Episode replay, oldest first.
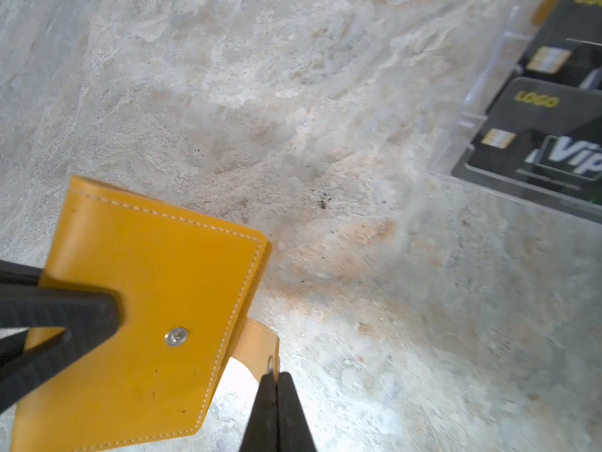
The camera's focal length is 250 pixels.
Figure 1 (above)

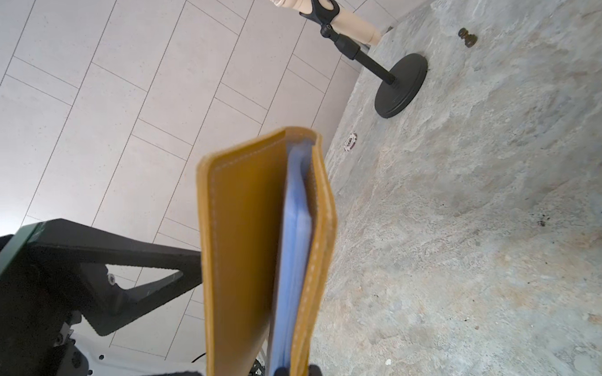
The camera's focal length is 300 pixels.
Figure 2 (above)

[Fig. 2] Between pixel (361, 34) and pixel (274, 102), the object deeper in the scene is pixel (274, 102).
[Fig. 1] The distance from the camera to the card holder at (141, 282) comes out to 88 mm.
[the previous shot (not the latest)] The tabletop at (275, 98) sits 210 mm from the camera.
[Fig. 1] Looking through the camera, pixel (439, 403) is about 161 mm away.
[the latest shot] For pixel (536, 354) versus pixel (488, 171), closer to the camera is pixel (536, 354).
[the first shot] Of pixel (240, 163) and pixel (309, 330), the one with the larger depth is pixel (240, 163).
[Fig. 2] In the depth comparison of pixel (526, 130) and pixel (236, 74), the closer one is pixel (526, 130).
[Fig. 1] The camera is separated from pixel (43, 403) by 81 mm.
